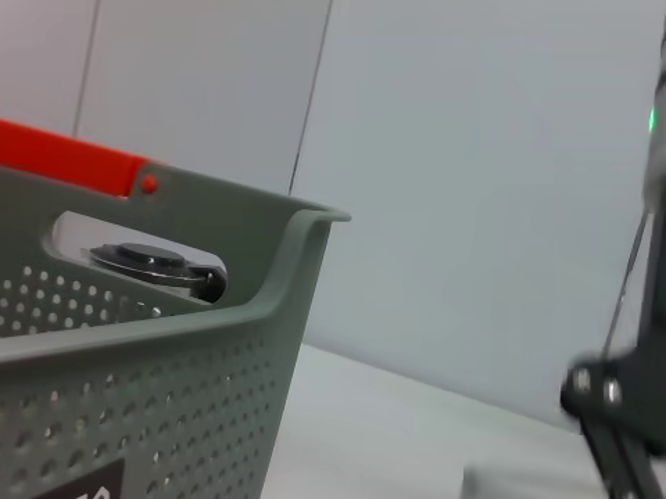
For the log: distance between the surface at (68, 388) and the surface at (138, 203)? Tell me briefly.
It's about 8.9 in.
For the log: distance between the surface at (172, 93) and the surface at (118, 143)? Tell me briefly.
It's about 3.0 in.
For the log: distance between the surface at (242, 83) and the surface at (218, 351)? Tell me briefly.
It's about 22.3 in.
Order the surface at (118, 143) and the surface at (218, 351) by distance to the camera: which is closest? Tell me briefly.
That's the surface at (218, 351).
As seen in the photo, which lies farther from the camera: the surface at (268, 128) or the surface at (68, 388)? Tell me briefly.
The surface at (268, 128) is further away.
Which lies at the greater depth: the surface at (242, 83) or the surface at (138, 203)? Tell me briefly.
The surface at (242, 83) is farther.
